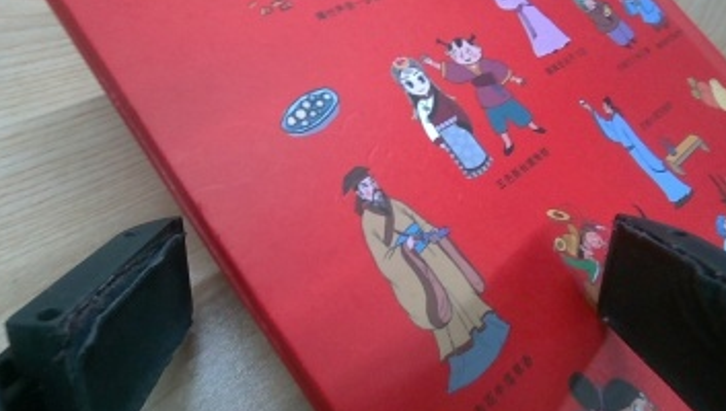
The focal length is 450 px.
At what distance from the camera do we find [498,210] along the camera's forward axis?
3.83 inches

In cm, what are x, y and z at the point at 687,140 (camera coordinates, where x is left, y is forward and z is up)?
(-10.3, 14.5, 2.1)

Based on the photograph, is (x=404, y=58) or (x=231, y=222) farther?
(x=404, y=58)

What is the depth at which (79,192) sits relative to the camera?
0.113 meters

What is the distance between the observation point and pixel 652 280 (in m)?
0.078

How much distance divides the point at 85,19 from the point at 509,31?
106mm

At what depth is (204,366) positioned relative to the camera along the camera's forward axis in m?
0.100

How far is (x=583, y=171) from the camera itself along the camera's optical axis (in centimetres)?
11.3

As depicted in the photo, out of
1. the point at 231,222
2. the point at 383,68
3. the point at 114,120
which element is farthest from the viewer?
the point at 114,120

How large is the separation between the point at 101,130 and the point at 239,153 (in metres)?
0.069

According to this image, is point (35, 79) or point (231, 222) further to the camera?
point (35, 79)

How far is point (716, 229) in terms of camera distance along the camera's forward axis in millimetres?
127

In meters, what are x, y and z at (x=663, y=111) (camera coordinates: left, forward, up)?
(-0.097, 0.147, 0.030)

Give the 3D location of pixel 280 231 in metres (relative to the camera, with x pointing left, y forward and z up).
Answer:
(0.015, 0.078, -0.005)

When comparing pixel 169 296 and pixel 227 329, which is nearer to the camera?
pixel 169 296

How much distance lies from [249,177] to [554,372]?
6.9cm

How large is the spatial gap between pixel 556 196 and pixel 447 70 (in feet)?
0.129

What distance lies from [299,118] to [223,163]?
1.8 cm

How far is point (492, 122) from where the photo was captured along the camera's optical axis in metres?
0.107

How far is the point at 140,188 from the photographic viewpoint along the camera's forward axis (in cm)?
11.8

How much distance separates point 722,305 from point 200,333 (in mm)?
99

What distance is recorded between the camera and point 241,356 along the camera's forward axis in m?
0.103

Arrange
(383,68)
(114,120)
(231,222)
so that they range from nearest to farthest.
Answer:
(231,222) → (383,68) → (114,120)
